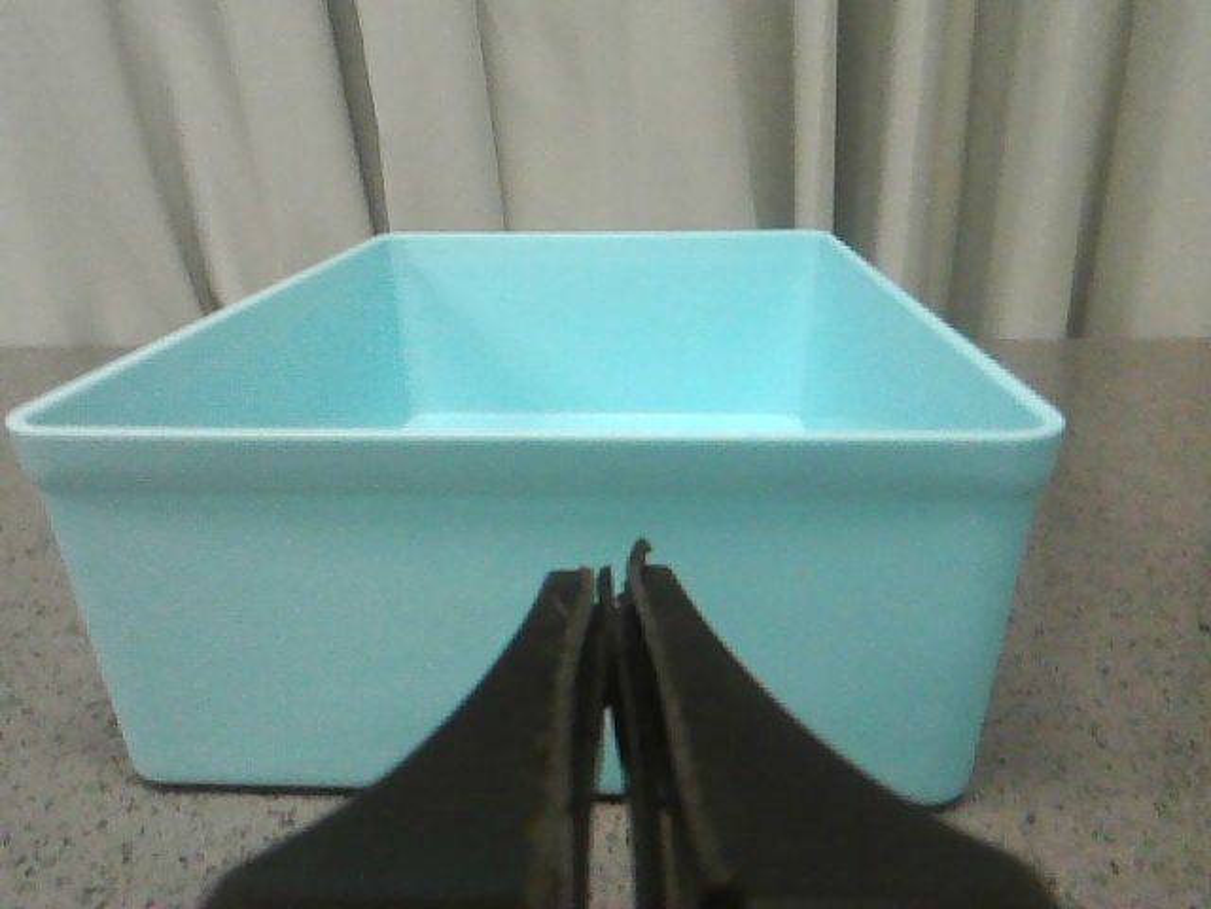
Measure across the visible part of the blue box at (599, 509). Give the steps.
Actual size ≈ 22.1 cm
Edges: (44, 495), (1029, 521)
Apparent size = √((1029 - 44)² + (521 - 495)²) = 985 px
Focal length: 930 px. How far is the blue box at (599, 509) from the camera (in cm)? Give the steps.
Depth = focal length · actual size / apparent size = 930 · 22.1 / 985 = 20.9 cm
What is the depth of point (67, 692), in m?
0.287
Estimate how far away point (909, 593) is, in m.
0.204
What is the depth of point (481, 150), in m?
0.643
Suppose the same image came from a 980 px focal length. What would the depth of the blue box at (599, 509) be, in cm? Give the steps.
Depth = focal length · actual size / apparent size = 980 · 22.1 / 985 = 22.0 cm
